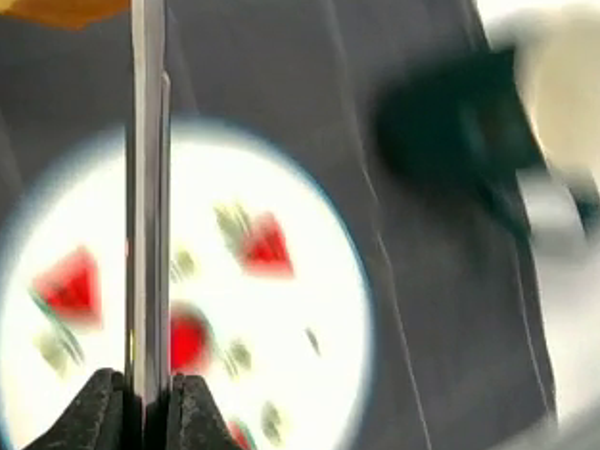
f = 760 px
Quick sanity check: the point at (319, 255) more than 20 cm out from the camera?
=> Yep.
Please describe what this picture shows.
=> A blurry view past a metallic gripper shows a white plate with red and green markings and a dark green object resting on a dark grey surface with thin pale lines.
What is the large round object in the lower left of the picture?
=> A white patterned plate
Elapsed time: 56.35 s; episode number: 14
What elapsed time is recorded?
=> 56.35 s
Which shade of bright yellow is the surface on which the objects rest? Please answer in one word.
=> Grey
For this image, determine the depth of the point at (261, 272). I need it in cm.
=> ~39.5 cm.
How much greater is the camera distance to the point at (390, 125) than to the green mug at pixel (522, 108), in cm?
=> ~6.2 cm.
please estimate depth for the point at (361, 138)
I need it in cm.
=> ~44.2 cm.
